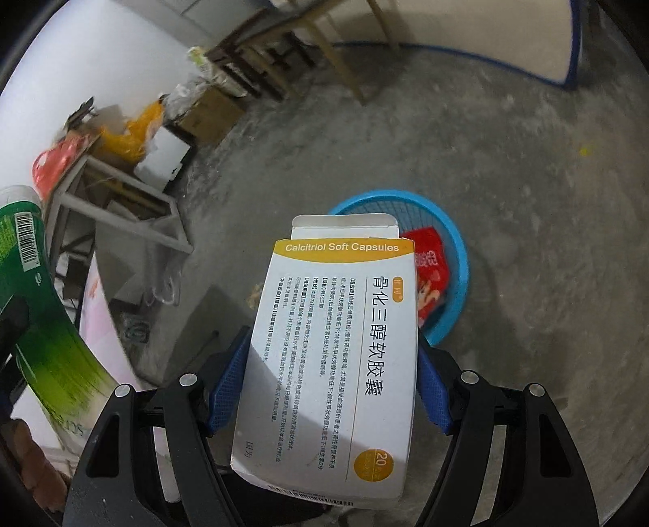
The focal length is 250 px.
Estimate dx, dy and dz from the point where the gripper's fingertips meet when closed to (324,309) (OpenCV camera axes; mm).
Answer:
(-3, -23, -45)

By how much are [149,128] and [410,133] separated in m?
1.602

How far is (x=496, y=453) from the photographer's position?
30.2 centimetres

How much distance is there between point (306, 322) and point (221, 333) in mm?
766

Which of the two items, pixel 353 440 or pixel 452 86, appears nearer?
pixel 353 440

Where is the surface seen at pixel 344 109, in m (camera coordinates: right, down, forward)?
(0.047, -0.569, 0.748)

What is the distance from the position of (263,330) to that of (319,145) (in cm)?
79.1

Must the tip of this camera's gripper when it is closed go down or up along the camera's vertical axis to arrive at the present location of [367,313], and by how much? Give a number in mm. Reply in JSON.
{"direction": "up", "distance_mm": 22}

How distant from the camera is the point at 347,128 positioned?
2.337 feet

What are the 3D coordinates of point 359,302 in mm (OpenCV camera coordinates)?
(10, 11, 84)

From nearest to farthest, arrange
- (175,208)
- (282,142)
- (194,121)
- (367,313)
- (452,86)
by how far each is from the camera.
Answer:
1. (367,313)
2. (452,86)
3. (282,142)
4. (194,121)
5. (175,208)

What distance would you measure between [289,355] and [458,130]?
2.289 ft

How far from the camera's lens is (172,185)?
4.374ft

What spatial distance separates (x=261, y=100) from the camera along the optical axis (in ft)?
3.563

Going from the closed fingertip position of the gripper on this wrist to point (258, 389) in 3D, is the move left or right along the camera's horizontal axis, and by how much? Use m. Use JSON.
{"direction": "left", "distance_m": 0.026}

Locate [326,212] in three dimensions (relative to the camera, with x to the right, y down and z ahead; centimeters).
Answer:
(-1.2, -15.5, 65.8)

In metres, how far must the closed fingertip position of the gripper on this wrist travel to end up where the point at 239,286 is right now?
0.685

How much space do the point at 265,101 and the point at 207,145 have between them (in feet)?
1.501

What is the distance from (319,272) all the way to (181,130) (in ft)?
5.651

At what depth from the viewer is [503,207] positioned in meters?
0.434

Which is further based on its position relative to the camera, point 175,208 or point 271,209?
point 175,208

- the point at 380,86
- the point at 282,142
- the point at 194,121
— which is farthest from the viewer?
the point at 194,121

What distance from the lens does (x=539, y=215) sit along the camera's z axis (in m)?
0.388

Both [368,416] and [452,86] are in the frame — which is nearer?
[368,416]

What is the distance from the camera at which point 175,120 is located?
102.6cm

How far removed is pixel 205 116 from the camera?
1012 millimetres

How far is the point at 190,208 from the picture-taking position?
3.561 feet
